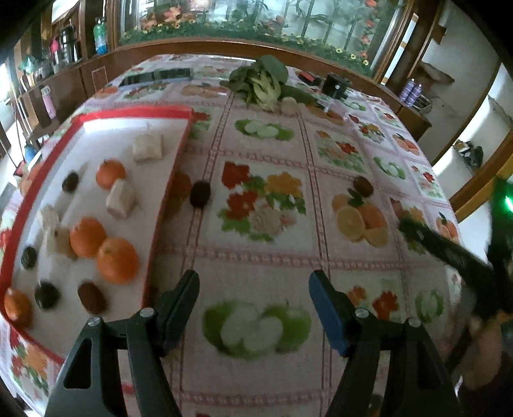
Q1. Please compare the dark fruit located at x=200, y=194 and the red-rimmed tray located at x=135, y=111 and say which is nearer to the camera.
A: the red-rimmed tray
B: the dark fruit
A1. B

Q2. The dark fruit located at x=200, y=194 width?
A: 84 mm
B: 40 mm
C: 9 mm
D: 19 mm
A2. D

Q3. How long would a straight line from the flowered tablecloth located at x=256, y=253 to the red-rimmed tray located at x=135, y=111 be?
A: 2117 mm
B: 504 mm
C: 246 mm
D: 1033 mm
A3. C

